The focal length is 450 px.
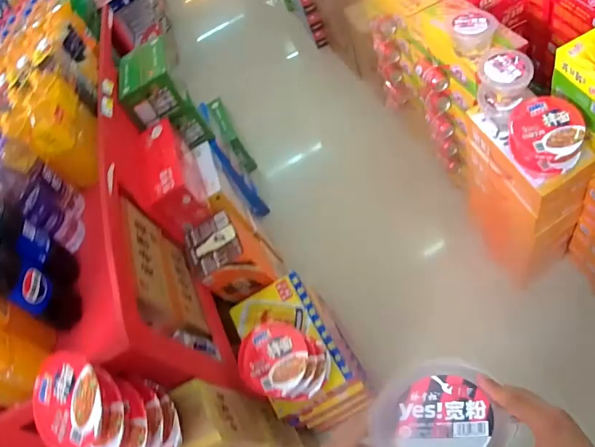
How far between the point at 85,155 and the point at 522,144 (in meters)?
1.113

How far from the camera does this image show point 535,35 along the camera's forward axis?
1464 millimetres

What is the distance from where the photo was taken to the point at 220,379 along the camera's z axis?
107.4 centimetres

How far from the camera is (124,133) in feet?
4.406

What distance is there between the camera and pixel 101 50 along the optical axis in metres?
1.472

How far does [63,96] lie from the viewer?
3.391 ft

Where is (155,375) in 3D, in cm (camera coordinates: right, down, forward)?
(-31.4, 32.1, 88.1)

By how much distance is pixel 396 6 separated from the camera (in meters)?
1.400

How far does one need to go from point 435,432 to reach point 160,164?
121.2cm

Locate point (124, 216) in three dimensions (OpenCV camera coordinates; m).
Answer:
(-0.456, -0.005, 1.109)

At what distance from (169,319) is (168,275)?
0.510 ft

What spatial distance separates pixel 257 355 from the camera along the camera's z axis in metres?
1.104

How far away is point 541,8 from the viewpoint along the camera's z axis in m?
1.327

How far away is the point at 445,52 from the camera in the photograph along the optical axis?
1269 millimetres

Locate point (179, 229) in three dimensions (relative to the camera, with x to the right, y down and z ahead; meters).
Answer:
(-0.375, 0.027, 1.375)
